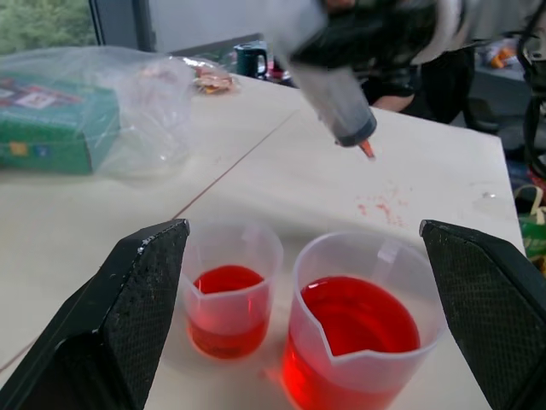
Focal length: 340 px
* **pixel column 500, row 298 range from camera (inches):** 2.6
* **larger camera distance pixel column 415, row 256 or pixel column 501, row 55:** pixel column 501, row 55
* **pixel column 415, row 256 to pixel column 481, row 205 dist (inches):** 12.2
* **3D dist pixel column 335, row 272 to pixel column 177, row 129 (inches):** 14.2
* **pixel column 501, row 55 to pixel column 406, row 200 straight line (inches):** 46.6
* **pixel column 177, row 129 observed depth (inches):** 20.1
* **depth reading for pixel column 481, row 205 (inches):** 18.0
